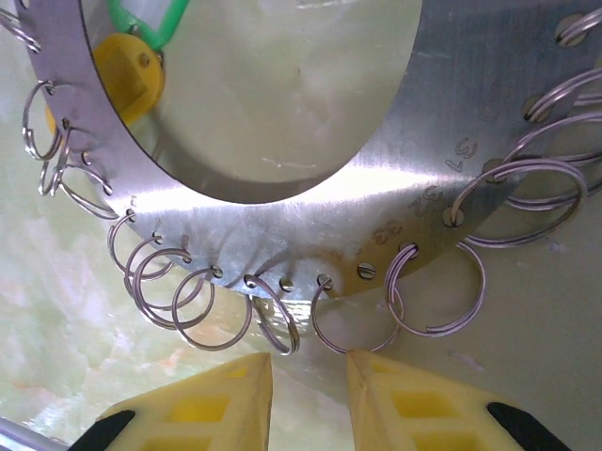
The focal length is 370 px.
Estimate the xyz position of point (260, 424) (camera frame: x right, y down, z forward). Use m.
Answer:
(-0.009, 0.042, 0.077)

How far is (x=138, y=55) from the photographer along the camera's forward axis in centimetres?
10.7

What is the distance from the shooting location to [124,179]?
10.5cm

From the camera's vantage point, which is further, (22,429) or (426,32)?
(22,429)

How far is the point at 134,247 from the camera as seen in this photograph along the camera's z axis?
0.126 meters

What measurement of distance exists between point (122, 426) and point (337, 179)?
0.061 metres

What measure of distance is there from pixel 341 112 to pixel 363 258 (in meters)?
0.035

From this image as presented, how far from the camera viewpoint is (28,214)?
5.91 inches

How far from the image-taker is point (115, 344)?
0.460 ft

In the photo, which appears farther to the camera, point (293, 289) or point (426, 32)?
point (293, 289)

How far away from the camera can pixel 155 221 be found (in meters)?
0.106

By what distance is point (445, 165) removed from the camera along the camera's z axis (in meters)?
0.071

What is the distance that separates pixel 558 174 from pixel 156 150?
0.106 m

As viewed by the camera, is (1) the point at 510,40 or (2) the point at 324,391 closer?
(1) the point at 510,40

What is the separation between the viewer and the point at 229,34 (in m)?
0.096

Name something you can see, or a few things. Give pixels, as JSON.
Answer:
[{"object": "keyring", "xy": [291, 331]}]

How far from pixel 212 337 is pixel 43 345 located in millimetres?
100

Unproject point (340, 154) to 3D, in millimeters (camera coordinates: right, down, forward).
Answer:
(9, -17, 89)
